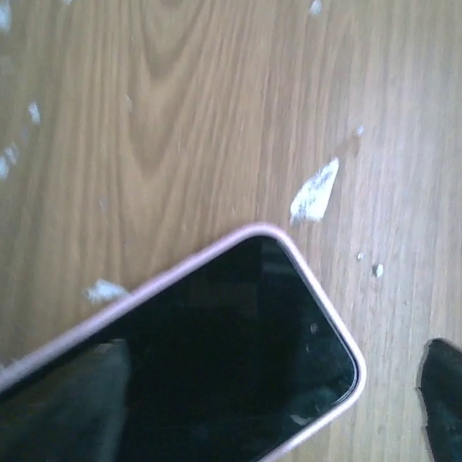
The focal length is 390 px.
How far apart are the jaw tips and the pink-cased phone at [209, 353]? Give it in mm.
49
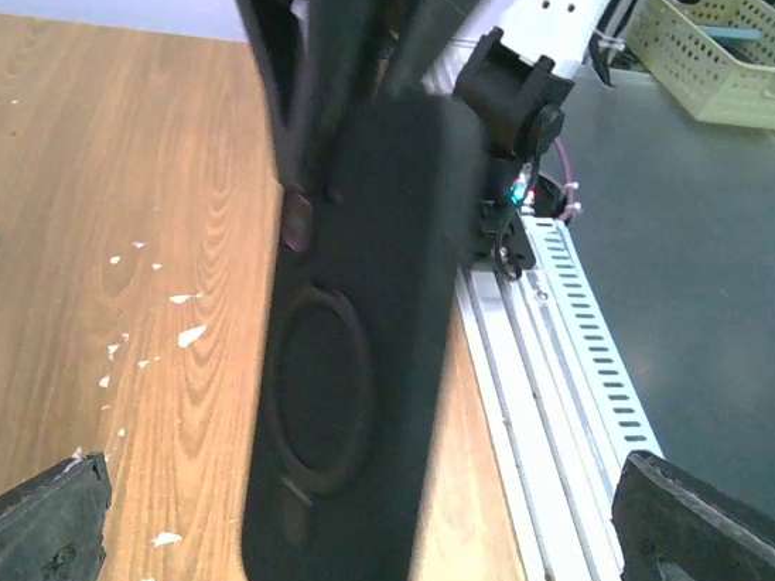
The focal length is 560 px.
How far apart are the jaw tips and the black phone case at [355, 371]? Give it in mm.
37
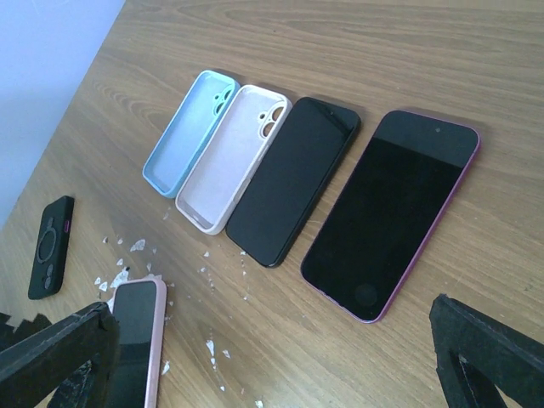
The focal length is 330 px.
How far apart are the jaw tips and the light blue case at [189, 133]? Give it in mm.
332
